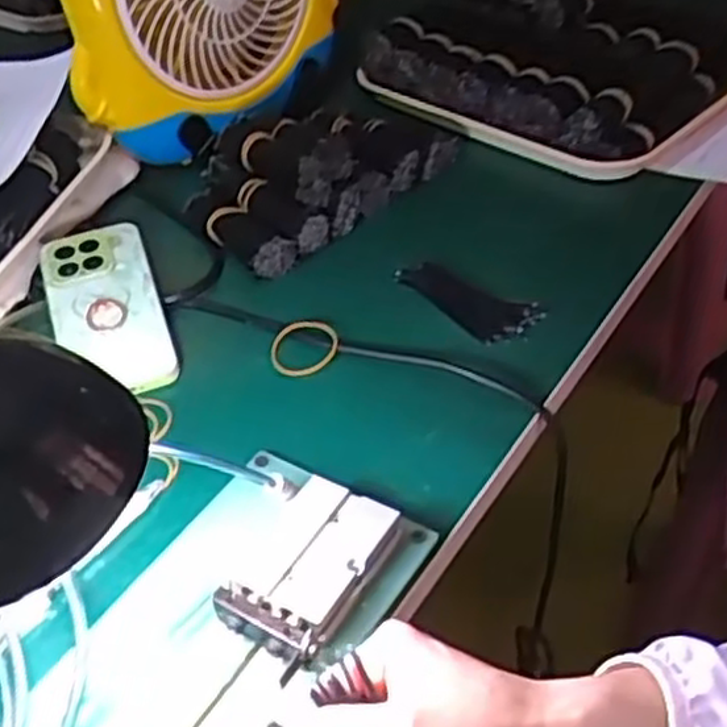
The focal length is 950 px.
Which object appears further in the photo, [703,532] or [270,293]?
[703,532]

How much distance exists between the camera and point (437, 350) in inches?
23.75

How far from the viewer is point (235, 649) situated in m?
0.46

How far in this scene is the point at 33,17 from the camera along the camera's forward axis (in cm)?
103.6

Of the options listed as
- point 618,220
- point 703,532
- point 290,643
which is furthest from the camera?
point 703,532

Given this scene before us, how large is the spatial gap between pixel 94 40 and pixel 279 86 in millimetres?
175

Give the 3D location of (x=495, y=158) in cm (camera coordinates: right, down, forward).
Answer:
(11.0, -17.0, 78.7)

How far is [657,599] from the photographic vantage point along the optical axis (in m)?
1.07

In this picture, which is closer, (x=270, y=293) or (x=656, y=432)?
(x=270, y=293)

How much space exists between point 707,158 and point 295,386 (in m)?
0.38

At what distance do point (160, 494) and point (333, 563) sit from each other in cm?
12.7

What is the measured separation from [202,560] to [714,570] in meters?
0.64

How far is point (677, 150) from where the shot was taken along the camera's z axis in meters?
0.74

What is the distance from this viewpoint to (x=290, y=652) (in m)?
0.44

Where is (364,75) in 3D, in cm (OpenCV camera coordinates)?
(0.0, -25.6, 84.0)

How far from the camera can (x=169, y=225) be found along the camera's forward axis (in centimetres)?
73.3

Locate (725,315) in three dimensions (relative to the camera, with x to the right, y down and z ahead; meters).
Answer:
(0.593, -0.079, 1.574)

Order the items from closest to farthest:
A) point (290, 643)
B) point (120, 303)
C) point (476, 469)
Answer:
point (290, 643), point (476, 469), point (120, 303)

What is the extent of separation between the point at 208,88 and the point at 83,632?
19.35 inches

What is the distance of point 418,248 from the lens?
0.69 m

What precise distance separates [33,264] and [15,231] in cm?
2.8

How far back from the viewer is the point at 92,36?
2.342 ft
